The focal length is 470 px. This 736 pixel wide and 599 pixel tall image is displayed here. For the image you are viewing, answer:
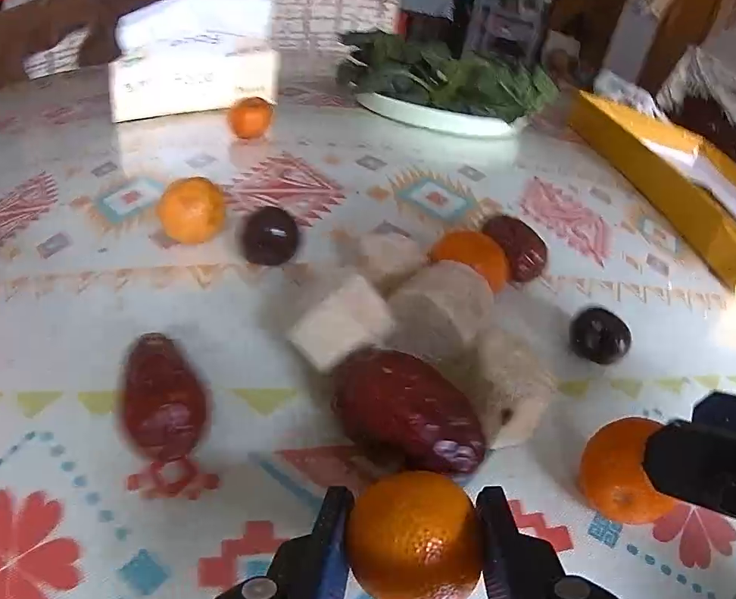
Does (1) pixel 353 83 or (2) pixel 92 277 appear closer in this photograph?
(2) pixel 92 277

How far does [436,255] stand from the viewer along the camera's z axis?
0.646ft

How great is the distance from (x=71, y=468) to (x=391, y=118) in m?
0.35

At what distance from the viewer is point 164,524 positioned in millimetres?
117

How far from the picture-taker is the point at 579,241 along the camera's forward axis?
272mm

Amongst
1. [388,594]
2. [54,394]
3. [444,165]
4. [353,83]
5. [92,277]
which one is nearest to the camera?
[388,594]

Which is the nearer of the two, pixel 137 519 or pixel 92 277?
pixel 137 519

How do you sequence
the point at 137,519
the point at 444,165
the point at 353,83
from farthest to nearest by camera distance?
the point at 353,83, the point at 444,165, the point at 137,519

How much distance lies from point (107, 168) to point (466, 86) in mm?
278

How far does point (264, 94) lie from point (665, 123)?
0.49m

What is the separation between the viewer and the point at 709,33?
1848 mm

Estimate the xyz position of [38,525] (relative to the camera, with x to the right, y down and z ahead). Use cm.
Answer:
(-10.8, 6.4, 10.8)

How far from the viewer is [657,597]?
10.9 cm

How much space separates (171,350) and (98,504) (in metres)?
0.06

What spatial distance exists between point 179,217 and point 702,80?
1.86 meters

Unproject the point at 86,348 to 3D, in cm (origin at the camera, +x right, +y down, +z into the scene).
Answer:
(-11.4, 1.5, 16.3)

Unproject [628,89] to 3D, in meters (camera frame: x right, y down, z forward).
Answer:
(0.367, -0.327, 0.561)

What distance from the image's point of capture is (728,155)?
1186 mm

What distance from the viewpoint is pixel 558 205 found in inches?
12.05

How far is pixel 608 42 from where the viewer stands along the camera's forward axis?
8.427 feet

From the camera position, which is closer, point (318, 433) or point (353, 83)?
point (318, 433)

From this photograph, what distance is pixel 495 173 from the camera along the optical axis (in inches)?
12.86
